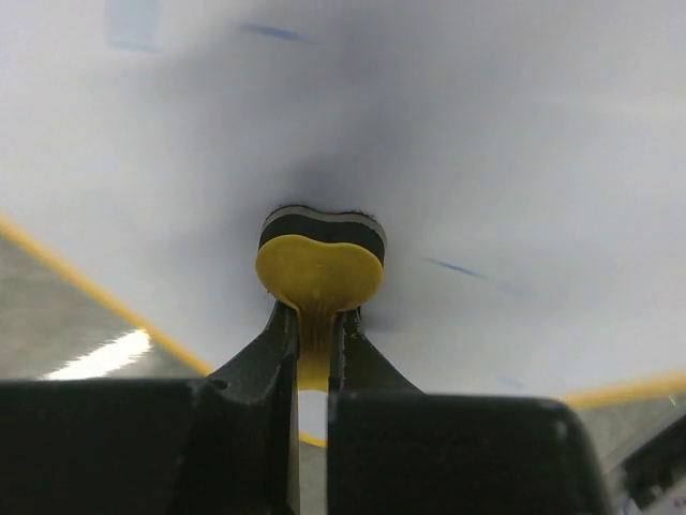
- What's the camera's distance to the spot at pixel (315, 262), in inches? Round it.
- About 5 in.
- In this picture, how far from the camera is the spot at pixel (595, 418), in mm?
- The camera is 369 mm from the spot at pixel (595, 418).
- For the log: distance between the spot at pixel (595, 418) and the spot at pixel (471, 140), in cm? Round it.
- Just about 36 cm.
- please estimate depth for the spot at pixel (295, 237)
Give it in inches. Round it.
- I'd estimate 5 in.
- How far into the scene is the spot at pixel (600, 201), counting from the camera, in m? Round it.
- Depth: 0.12 m.
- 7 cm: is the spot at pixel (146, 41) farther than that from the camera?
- Yes
